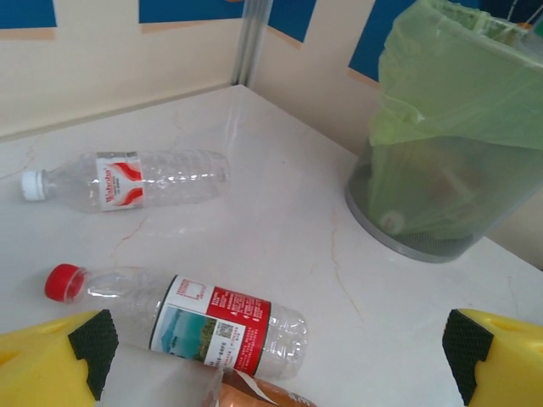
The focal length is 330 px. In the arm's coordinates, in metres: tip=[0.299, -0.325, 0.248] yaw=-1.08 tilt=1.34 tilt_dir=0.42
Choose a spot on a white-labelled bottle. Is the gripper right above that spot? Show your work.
White-labelled bottle: pixel (181, 317)
Where the gripper would land: below the picture
Gap right in the picture: about -0.033 m
Gap up in the picture: about 0.099 m
Picture right, in the arm's axes = (cos(yaw), sin(yaw)) = (cos(-1.08), sin(-1.08)) = (0.471, -0.882)
Picture up, in the arm's axes = (-sin(yaw), cos(yaw)) = (0.882, 0.471)
Move = gap right * picture right + gap up * picture up = -0.033 * (0.471, -0.882) + 0.099 * (0.882, 0.471) = (0.072, 0.076) m
New position = tip + move = (0.299, -0.325) + (0.072, 0.076) = (0.371, -0.249) m
Length of the move = sqrt(0.072^2 + 0.076^2) = 0.105 m
Lined up (within 0.02 m)? 0.105 >= 0.02, so no
